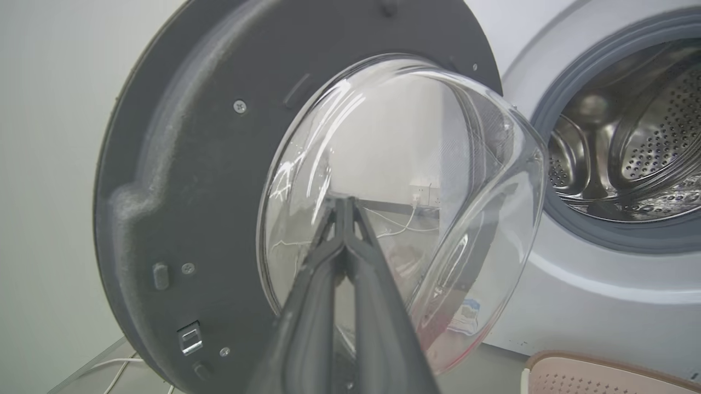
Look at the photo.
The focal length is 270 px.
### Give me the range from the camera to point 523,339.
54.4 cm.

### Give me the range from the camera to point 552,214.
44.8 cm.

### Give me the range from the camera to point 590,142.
66.9 cm.

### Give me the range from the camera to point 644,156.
62.8 cm.

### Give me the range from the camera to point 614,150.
65.2 cm.

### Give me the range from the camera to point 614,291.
43.2 cm.

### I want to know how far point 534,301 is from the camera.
49.9 cm.

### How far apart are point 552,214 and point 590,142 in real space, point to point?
38.9 cm.

